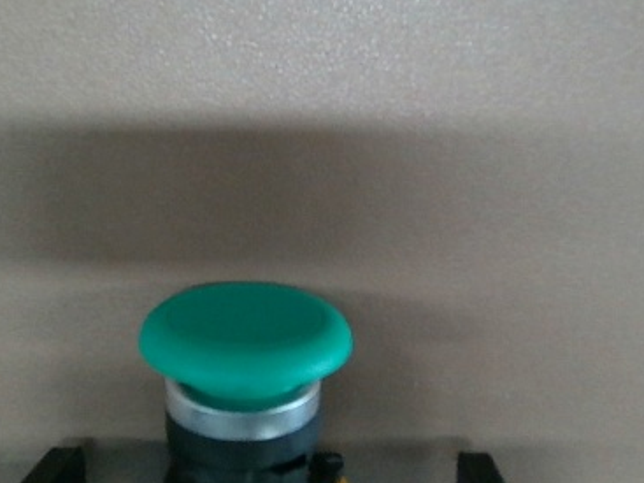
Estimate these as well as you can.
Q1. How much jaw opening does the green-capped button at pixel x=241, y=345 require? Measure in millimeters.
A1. 38 millimeters

